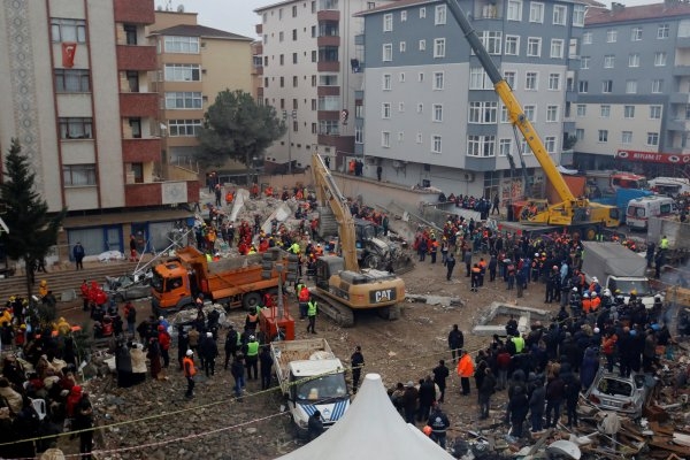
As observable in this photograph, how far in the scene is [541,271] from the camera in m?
27.6

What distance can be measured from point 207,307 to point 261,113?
30.2 m

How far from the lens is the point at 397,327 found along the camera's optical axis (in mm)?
22844

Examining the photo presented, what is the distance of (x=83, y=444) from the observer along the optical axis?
13.2 metres

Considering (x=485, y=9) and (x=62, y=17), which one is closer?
(x=62, y=17)

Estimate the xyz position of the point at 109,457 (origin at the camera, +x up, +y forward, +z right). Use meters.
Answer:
(-4.93, 13.84, -5.10)

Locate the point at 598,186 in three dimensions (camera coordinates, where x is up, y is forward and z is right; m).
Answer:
(3.22, 47.66, 18.95)

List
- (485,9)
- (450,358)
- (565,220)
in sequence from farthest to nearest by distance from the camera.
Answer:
1. (485,9)
2. (565,220)
3. (450,358)

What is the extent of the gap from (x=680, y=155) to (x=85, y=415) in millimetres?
48015

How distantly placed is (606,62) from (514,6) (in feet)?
78.5

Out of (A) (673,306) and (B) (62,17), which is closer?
(A) (673,306)

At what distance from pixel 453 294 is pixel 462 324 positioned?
362 centimetres

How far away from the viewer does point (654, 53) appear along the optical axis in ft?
183

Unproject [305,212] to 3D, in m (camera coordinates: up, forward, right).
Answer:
(1.10, 39.47, -2.46)

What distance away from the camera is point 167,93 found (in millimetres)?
50469

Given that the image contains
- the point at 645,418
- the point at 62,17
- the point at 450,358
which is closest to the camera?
the point at 645,418

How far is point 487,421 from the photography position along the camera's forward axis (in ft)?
52.1

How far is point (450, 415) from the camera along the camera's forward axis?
53.4ft

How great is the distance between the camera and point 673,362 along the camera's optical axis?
1895cm

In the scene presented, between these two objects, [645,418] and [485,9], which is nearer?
[645,418]

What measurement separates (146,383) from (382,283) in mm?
8622

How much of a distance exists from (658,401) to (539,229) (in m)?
17.4

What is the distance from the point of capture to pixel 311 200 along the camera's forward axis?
43094mm
